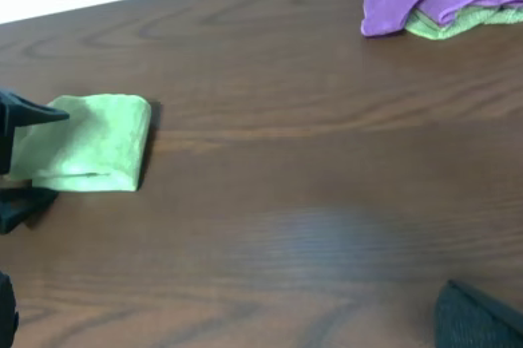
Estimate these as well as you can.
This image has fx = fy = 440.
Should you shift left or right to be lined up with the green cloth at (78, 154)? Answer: Left.
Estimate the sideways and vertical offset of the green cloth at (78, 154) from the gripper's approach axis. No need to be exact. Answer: 158 millimetres to the left, then 128 millimetres down.
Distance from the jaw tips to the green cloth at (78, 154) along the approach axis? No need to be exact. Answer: 355 millimetres.
